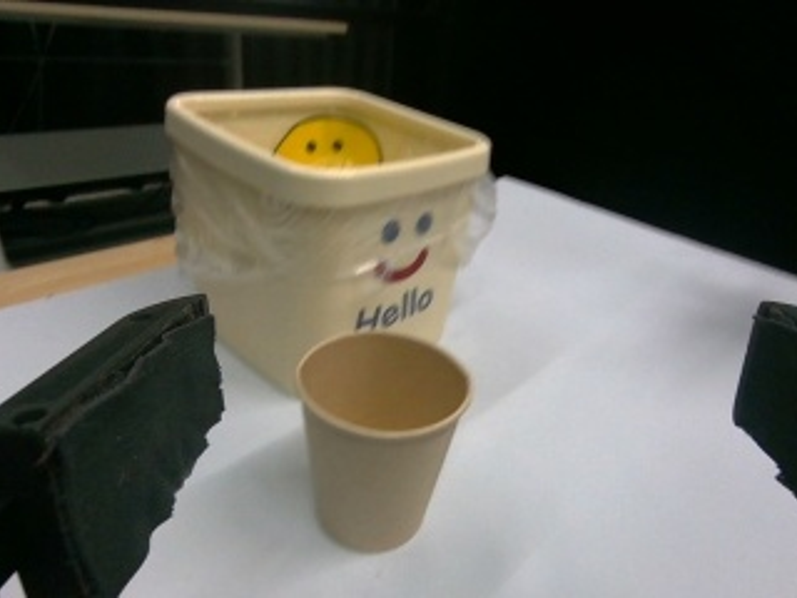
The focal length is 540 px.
Longest side of the cup seen at x=382, y=454 — how long? Measure in centimeters.
Answer:
10.1
Give me the width of the cup seen at x=382, y=454, please. Measure in centimeters.
Answer:
5.8
Where along the depth axis is the cup seen at x=382, y=454, counting from the camera? Measure in centimeters.
Answer:
20.7
What distance separates the tub seen at x=322, y=225 from the camera? Measure in centimeters.
Answer:
26.9
